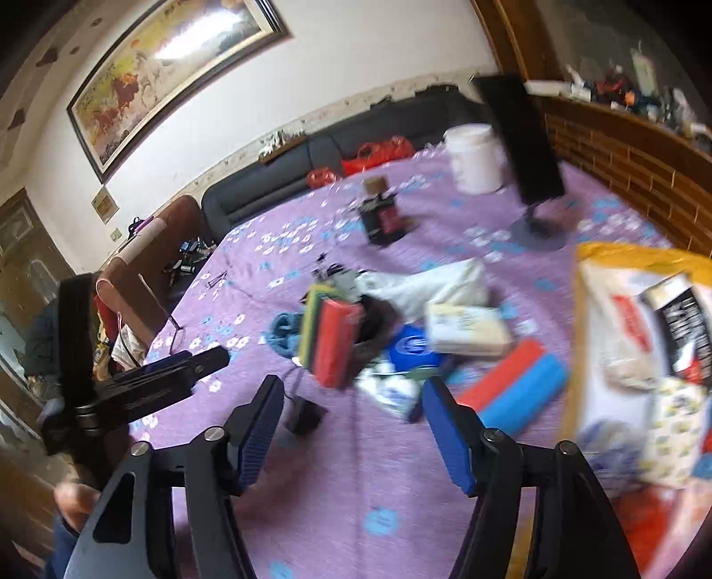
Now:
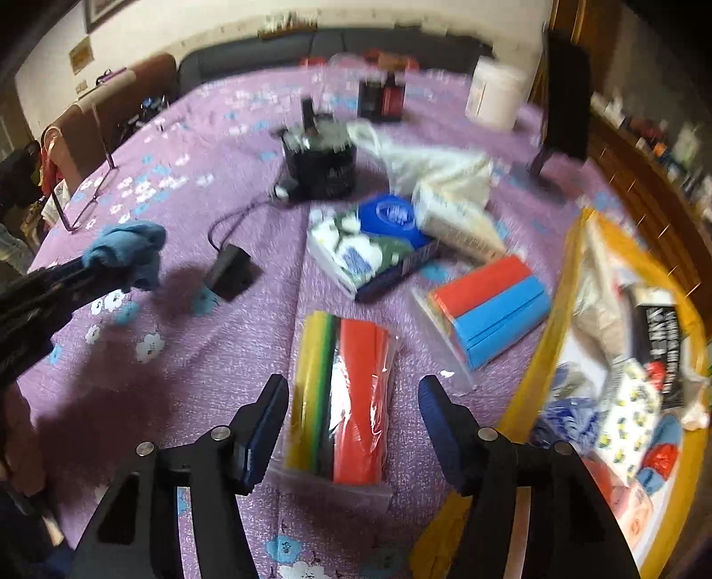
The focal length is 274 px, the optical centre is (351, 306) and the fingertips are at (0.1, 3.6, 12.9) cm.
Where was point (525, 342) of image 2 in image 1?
[548, 414]
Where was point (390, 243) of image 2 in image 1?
[416, 373]
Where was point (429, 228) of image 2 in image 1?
[442, 350]
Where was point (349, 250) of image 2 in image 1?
[389, 391]
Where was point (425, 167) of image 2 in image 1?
[424, 294]
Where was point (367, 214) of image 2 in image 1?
[394, 353]
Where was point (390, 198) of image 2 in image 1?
[407, 330]
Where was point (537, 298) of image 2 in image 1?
[551, 369]
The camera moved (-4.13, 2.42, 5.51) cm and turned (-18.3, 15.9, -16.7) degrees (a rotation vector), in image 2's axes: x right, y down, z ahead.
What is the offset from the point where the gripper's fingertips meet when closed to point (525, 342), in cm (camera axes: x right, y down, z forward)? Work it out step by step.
Match in image 1: (548, 414)
Lens distortion: significant, but it mostly cancels in the depth
Corrected for the turn = (548, 414) rotated by (18.3, -15.9, 16.7) degrees = (421, 346)
Shift in x = 421 − 525 = -104 px
Pixels from centre = 421 − 351 = 70 px
Depth = (focal length × move right − pixels from centre × move ahead) / shift = (274 × (-4.13) − 70 × 5.51) / (-104) = (-1131.62 − 385.7) / (-104) = -1517.32 / (-104) = 14.6 cm
Right of the camera ≈ 10.9 cm
Down from the camera ≈ 2.2 cm
Offset = (right, down, depth) − fingertips = (10.9, 2.2, 14.6) − (0.1, 3.6, 12.9) = (10.8, -1.4, 1.7) cm
Would closing now pinch that exact spot? no
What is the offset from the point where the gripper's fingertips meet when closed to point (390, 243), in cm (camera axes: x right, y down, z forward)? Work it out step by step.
Match in image 1: (416, 373)
Lens distortion: small
Corrected for the turn = (416, 373) rotated by (18.3, -15.9, 16.7) degrees = (330, 289)
Shift in x = 330 − 390 = -60 px
Pixels from centre = 330 − 351 = -21 px
Depth = (focal length × move right − pixels from centre × move ahead) / shift = (274 × (-4.13) − (-21) × 5.51) / (-60) = (-1131.62 − (-115.71)) / (-60) = -1015.91 / (-60) = 16.9 cm
Right of the camera = (x − centre x) × depth / focal length = (390 − 351) × 16.9 / 274 = 2.4 cm
Down from the camera = (y − centre y) × depth / focal length = (243 − 306) × 16.9 / 274 = -3.9 cm
Offset = (right, down, depth) − fingertips = (2.4, -3.9, 16.9) − (0.1, 3.6, 12.9) = (2.3, -7.5, 4.0) cm
Would closing now pinch that exact spot? no
